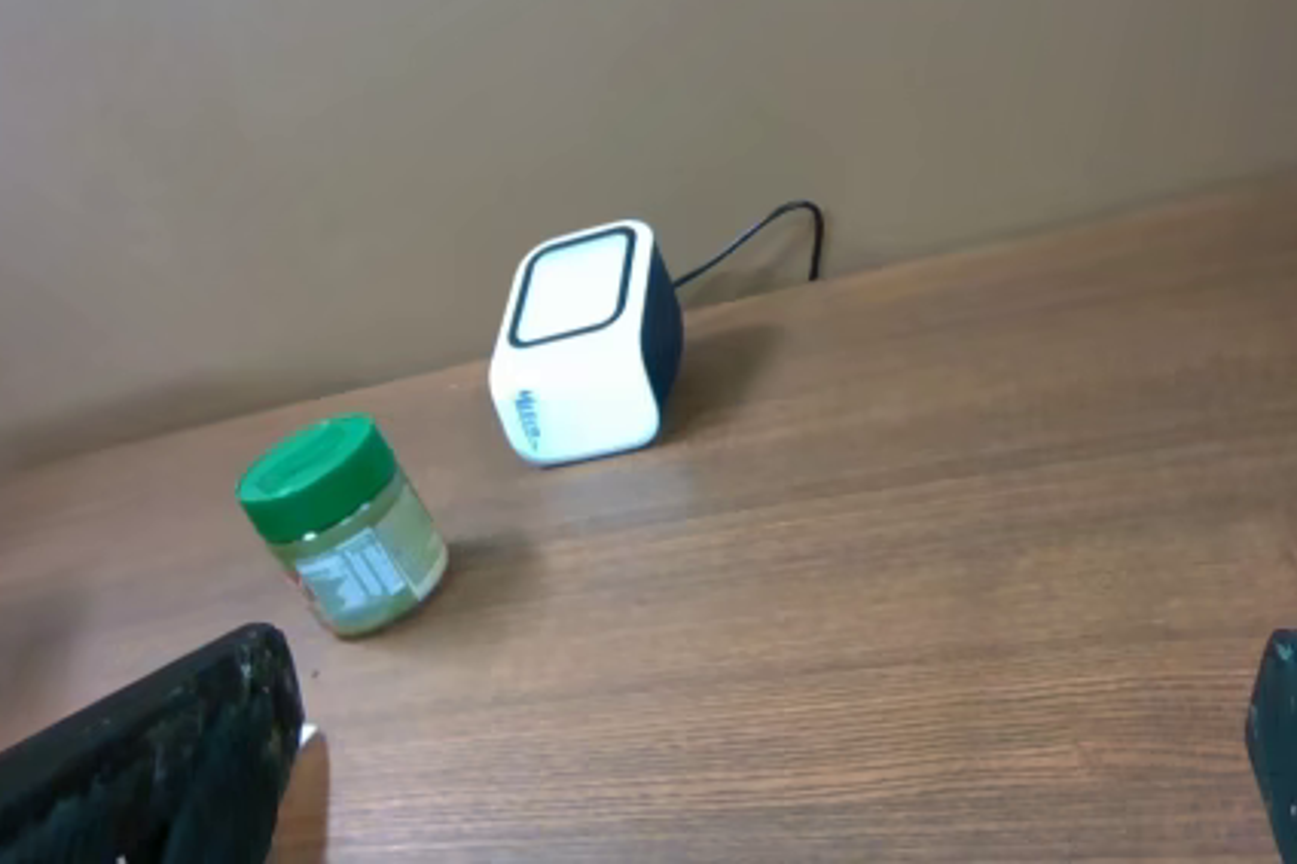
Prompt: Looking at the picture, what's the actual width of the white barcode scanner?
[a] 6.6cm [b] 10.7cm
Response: b

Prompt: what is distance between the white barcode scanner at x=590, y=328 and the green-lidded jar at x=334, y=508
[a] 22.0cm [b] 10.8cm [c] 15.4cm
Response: c

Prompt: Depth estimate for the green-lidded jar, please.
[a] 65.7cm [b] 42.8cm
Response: b

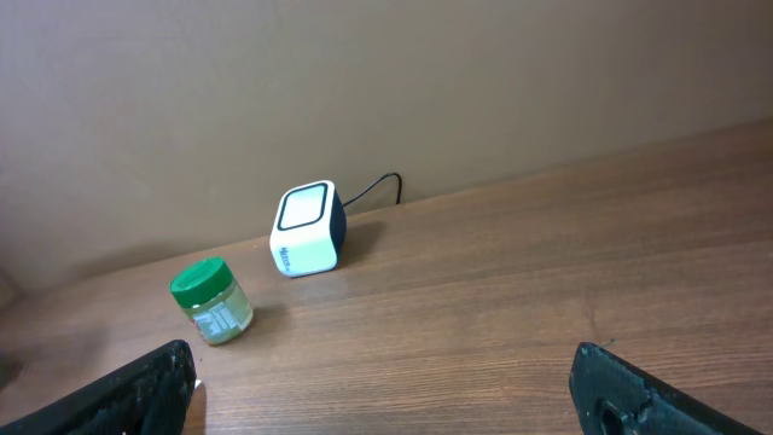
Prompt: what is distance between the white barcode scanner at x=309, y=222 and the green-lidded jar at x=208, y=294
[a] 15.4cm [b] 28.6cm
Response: a

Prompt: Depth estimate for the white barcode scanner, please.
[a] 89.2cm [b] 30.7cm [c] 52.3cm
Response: c

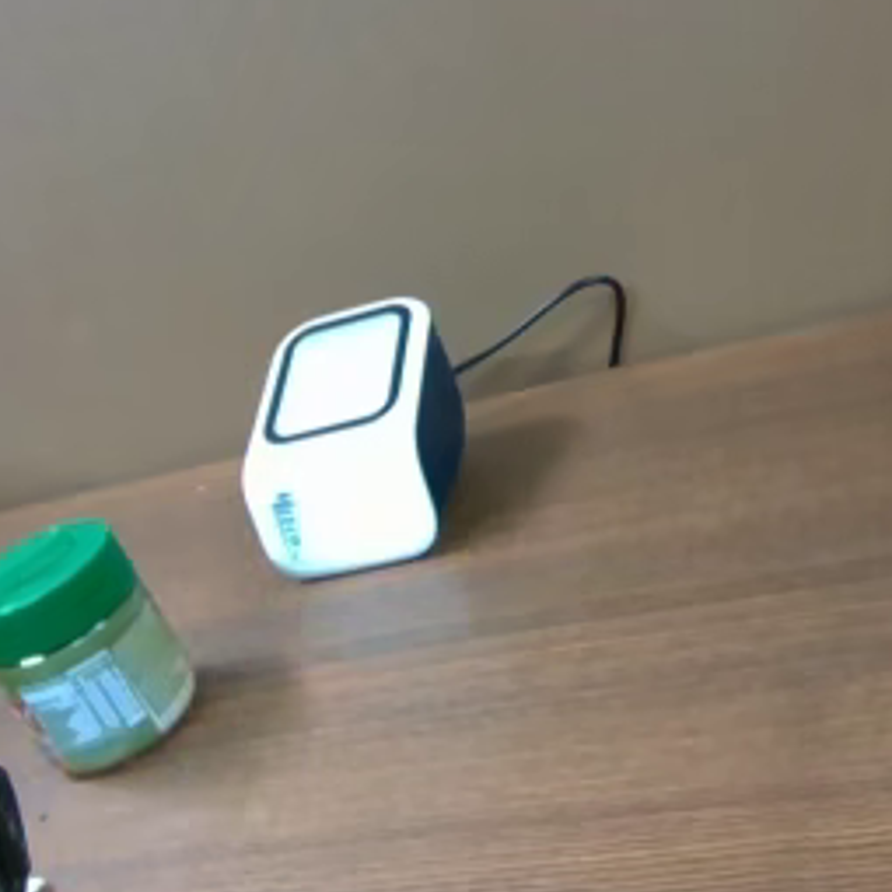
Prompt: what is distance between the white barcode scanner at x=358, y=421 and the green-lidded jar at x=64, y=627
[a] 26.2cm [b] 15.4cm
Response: b

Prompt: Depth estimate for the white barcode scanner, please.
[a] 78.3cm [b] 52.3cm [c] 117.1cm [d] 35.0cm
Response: b

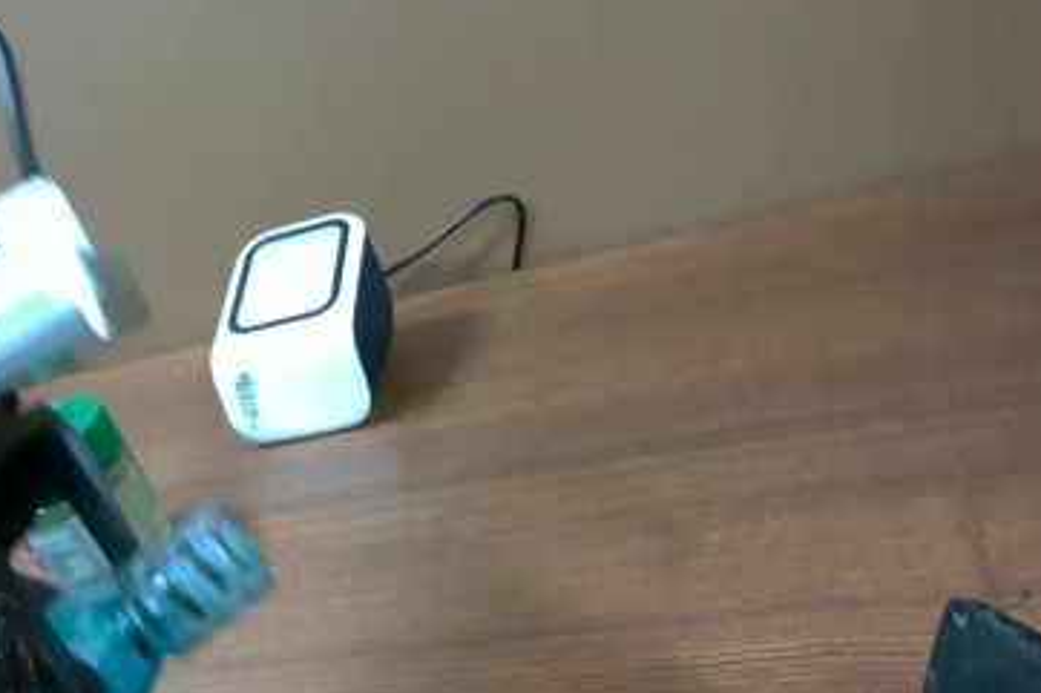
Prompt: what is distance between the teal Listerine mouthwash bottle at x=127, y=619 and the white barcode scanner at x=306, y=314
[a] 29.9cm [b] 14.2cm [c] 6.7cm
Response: a

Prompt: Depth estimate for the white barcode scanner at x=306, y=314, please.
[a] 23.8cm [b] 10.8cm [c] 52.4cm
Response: c

